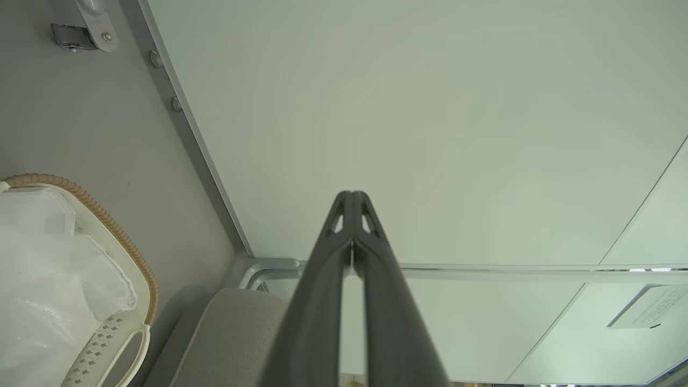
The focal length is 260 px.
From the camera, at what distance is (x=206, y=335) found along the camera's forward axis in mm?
570

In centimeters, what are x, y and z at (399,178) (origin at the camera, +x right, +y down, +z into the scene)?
(13.6, -1.7, 65.3)

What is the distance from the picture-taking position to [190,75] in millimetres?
547

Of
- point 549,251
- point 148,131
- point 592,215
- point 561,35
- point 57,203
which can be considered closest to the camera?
point 57,203

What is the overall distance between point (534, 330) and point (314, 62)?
121.3 centimetres

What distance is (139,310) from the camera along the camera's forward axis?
0.408m

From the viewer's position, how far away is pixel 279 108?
1.885ft

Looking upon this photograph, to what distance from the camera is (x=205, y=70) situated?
1.767ft

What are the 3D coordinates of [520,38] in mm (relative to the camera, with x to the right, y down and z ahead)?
(305, -256, 444)

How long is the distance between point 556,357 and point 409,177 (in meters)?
1.160

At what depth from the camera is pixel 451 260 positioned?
2.665 ft

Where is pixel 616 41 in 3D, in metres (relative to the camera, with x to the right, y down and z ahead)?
(0.469, -0.251, 0.424)

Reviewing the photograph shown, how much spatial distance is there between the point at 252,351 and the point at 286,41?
632mm

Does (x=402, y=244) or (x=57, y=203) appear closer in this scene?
(x=57, y=203)

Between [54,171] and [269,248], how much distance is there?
563 mm

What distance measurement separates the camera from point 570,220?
0.663 metres

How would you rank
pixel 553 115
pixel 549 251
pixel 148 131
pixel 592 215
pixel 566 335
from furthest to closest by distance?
1. pixel 566 335
2. pixel 549 251
3. pixel 592 215
4. pixel 148 131
5. pixel 553 115

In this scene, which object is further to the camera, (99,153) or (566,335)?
(566,335)

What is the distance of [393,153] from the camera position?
0.614 meters

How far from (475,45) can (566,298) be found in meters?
0.889

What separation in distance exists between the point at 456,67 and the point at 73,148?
27.01 inches

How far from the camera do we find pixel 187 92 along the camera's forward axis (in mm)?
569

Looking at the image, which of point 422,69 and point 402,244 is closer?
point 422,69
